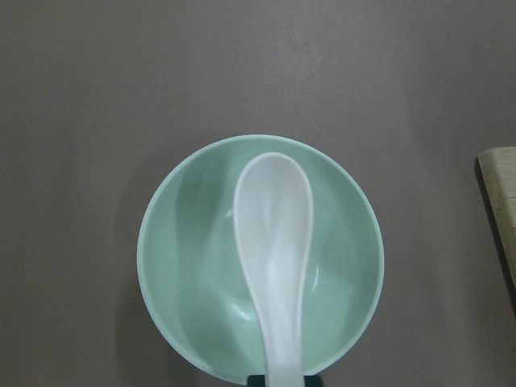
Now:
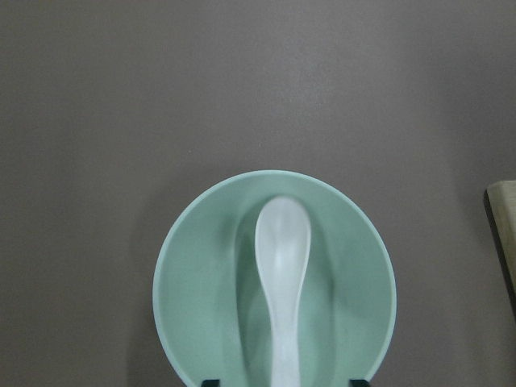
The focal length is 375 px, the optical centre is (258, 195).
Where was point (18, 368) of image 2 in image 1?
[5, 338]
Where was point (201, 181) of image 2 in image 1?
[188, 151]
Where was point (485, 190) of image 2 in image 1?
[476, 159]
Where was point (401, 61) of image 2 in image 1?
[390, 31]
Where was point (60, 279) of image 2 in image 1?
[47, 250]
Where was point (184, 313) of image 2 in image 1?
[171, 279]
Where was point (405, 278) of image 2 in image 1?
[396, 246]
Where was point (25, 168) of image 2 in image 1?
[9, 140]
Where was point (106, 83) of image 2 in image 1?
[90, 55]
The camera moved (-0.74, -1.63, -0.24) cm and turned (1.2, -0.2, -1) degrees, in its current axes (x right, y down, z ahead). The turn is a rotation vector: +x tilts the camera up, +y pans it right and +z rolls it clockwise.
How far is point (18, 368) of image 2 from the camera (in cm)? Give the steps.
Match in image 1: (5, 338)
Lens distortion: small
Corrected for the turn = (5, 338) rotated by (-1.2, 0.2, 1) degrees = (2, 342)
Disparity in y = 342 - 368 = -26 px
Pixels from centre = 342 - 195 = 147 px
Depth = (focal length * move down - pixels from centre * move ahead) / disparity = (375 * (-1.63) - 147 * (-0.24)) / (-26) = (-611.25 - (-35.28)) / (-26) = -575.97 / (-26) = 22.2 cm
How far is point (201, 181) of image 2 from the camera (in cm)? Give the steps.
Match in image 1: (188, 151)
Lens distortion: small
Corrected for the turn = (188, 151) rotated by (-1.2, 0.2, 1) degrees = (190, 158)
Disparity in y = 158 - 181 = -23 px
Pixels from centre = 158 - 195 = -37 px
Depth = (focal length * move down - pixels from centre * move ahead) / disparity = (375 * (-1.63) - (-37) * (-0.24)) / (-23) = (-611.25 - 8.88) / (-23) = -620.13 / (-23) = 27.0 cm
